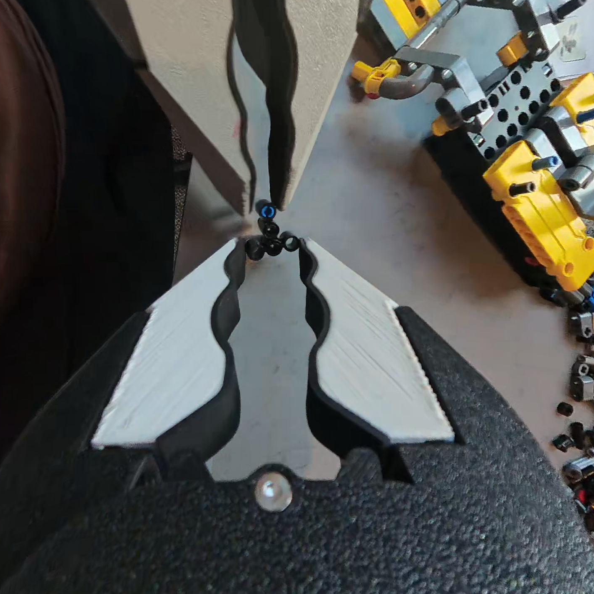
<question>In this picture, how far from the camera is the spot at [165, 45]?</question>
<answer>Maybe 3 inches.</answer>
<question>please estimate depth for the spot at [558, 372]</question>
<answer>The camera is 9 inches from the spot at [558, 372].</answer>
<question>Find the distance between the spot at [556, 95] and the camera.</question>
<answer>Looks like 6 inches.</answer>
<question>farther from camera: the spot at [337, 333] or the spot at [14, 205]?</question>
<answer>That's the spot at [14, 205].</answer>
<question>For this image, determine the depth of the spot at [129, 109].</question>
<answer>I'd say 10 inches.</answer>
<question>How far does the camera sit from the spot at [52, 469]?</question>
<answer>Maybe 2 inches.</answer>
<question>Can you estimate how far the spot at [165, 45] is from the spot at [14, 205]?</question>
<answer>Approximately 6 inches.</answer>
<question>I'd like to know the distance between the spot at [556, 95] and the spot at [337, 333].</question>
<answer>My estimate is 7 inches.</answer>
